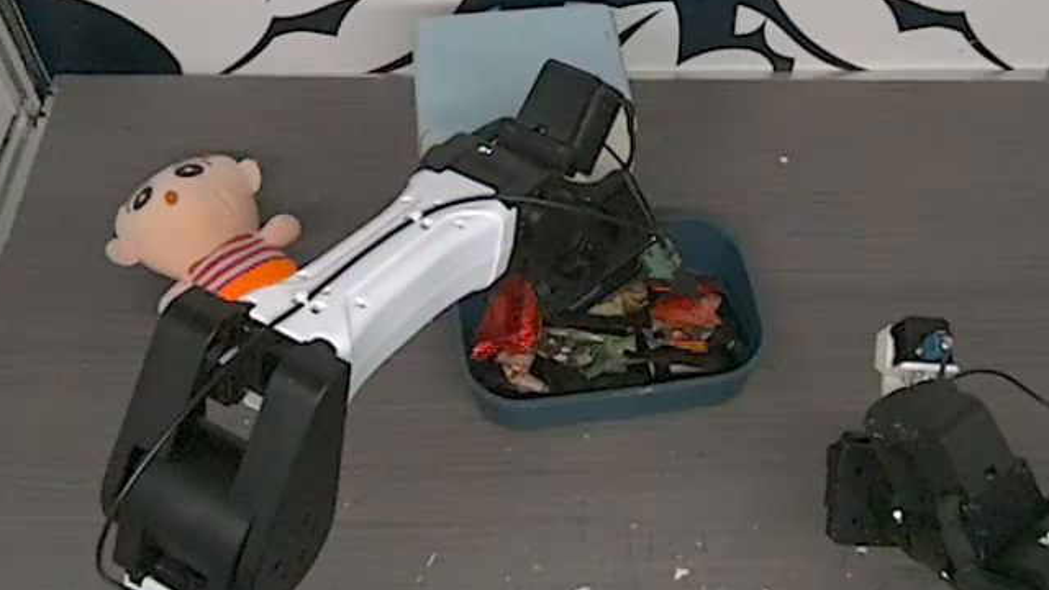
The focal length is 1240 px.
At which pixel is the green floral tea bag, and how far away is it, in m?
(622, 354), 0.969 m
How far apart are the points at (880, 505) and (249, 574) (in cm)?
40.2
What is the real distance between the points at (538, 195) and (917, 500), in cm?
27.1
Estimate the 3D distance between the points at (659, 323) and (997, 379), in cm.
29.1
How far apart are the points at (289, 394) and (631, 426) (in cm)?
48.7
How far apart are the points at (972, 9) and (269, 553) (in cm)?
91.8
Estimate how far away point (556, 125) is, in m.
0.784
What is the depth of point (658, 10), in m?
1.210
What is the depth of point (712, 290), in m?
1.044
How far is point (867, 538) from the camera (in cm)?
78.7
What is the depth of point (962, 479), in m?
0.658
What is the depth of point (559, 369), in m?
0.978
